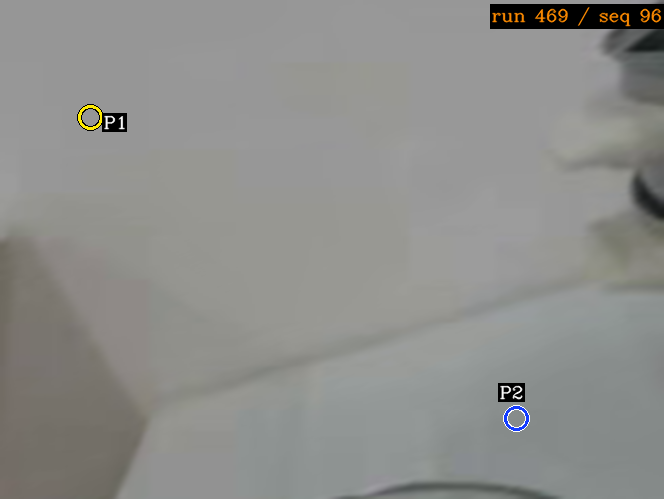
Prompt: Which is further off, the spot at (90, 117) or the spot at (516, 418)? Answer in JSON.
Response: {"result": "spot at (90, 117)"}

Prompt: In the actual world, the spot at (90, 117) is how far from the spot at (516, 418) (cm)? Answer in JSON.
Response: {"result_cm": 40.6}

